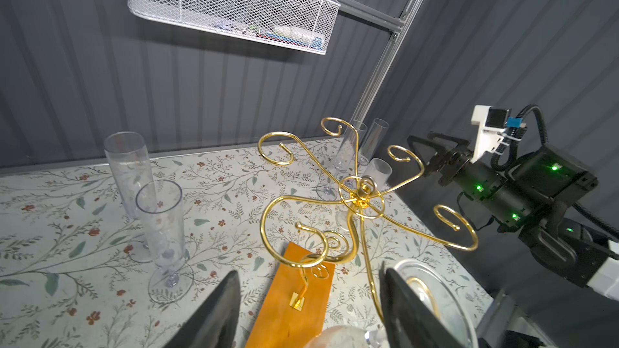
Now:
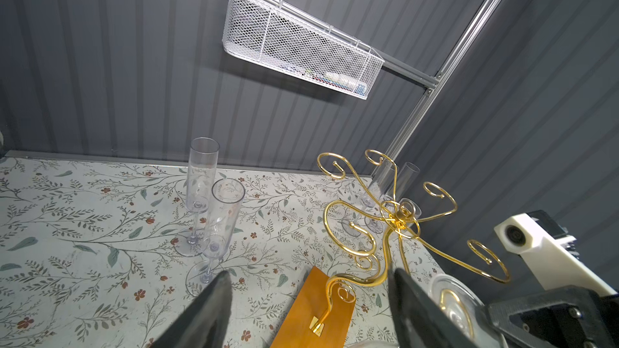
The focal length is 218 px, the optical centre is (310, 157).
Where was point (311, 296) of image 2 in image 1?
[289, 274]
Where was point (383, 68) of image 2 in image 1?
[341, 13]
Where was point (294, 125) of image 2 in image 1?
[251, 93]
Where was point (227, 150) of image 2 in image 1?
[178, 133]
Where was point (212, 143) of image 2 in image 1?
[134, 138]
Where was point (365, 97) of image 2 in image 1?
[323, 52]
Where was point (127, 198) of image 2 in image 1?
[60, 212]
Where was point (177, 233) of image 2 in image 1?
[131, 239]
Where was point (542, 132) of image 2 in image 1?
[507, 68]
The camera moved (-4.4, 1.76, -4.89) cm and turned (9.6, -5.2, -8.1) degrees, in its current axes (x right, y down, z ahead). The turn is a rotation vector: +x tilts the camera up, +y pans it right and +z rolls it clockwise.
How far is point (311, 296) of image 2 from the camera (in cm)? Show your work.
In image 1: (289, 274)
Lens distortion: small, but non-square pixels can throw off triangulation
Depth by eye ≈ 47.0 cm
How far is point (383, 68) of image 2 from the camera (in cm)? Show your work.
In image 1: (341, 13)
Lens distortion: small, but non-square pixels can throw off triangulation
Depth by eye ≈ 74.1 cm
